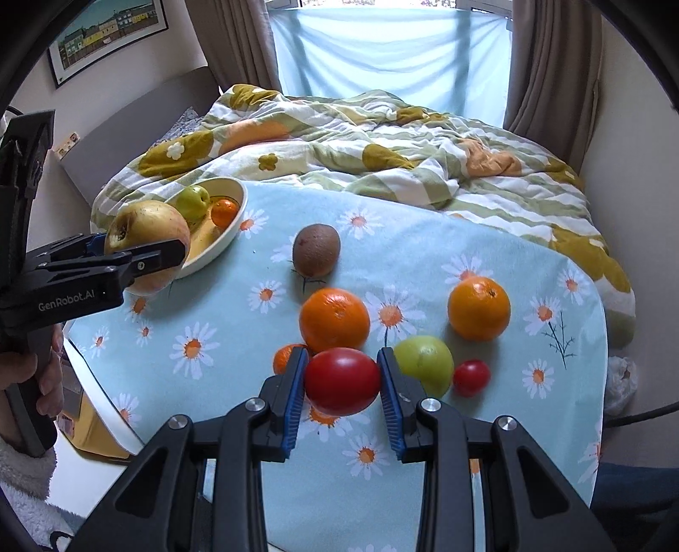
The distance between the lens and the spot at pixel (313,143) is 720 millimeters.
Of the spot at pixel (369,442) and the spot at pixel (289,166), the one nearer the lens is the spot at pixel (369,442).
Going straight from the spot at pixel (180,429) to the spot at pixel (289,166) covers 782 millimeters.
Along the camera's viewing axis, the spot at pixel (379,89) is 1049 millimeters out.
